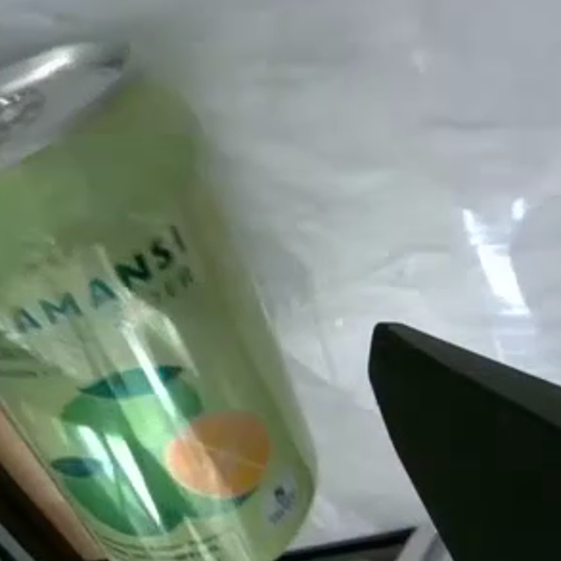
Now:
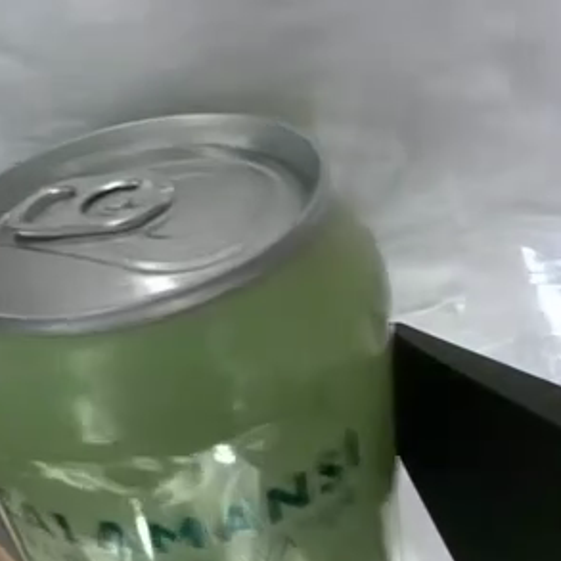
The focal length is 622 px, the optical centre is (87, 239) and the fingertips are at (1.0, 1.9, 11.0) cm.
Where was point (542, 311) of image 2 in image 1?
[483, 270]
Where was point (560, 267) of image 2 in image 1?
[498, 228]
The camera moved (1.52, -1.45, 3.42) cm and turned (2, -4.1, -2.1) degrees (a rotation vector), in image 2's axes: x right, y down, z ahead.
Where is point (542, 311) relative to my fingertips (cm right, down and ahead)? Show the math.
Match in image 1: (483, 270)
Lens distortion: small
Without the rotation = (483, 270) rotated by (-2, 4.1, 2.1) degrees = (548, 310)
Disparity in x = 548 - 542 = 6 px, too small to triangulate
Estimated depth: about 12.4 cm
Right of the camera = (x - centre x) * depth / focal length = (542 - 87) * 12.4 / 622 = 9.1 cm
Down from the camera = (y - centre y) * depth / focal length = (311 - 239) * 12.4 / 622 = 1.4 cm
From the fingertips = (right, down, depth) - fingertips = (9.1, 1.4, 12.4) - (1.0, 1.9, 11.0) = (8.1, -0.5, 1.4) cm
Would closing now pinch that exact spot? no
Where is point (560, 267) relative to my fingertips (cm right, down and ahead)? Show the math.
Match in image 1: (498, 228)
Lens distortion: small
Without the rotation = (498, 228) rotated by (-2, 4.1, 2.1) degrees = (565, 266)
Disparity in x = 565 - 560 = 5 px, too small to triangulate
Estimated depth: about 11.8 cm
Right of the camera = (x - centre x) * depth / focal length = (560 - 87) * 11.8 / 622 = 9.0 cm
Down from the camera = (y - centre y) * depth / focal length = (267 - 239) * 11.8 / 622 = 0.5 cm
From the fingertips = (right, down, depth) - fingertips = (9.0, 0.5, 11.8) - (1.0, 1.9, 11.0) = (8.0, -1.4, 0.8) cm
Would closing now pinch that exact spot? no
